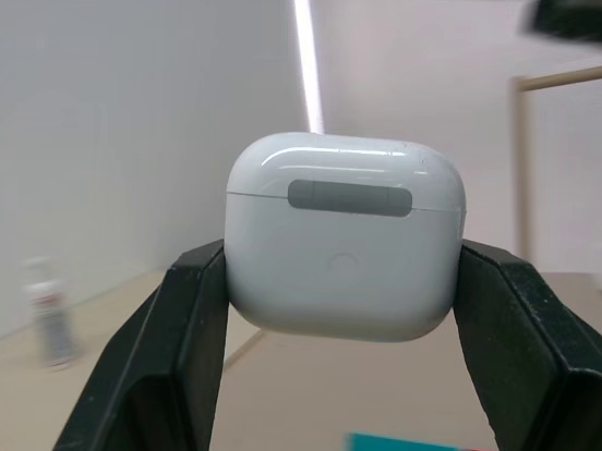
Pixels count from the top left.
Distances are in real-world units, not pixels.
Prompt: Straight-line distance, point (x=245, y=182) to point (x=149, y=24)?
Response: Close to 87.1 centimeters.

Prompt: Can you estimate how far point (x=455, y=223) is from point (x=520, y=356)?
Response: It comes to 2.9 centimeters.

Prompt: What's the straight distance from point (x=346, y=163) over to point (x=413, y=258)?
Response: Just about 2.3 centimeters.

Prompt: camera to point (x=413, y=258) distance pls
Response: It's 8.6 centimeters away.

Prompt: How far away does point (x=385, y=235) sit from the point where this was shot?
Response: It's 8.6 centimeters away.

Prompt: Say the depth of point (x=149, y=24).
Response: Maybe 82.0 centimeters.

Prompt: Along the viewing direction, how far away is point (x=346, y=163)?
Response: 8.5 centimeters, roughly.

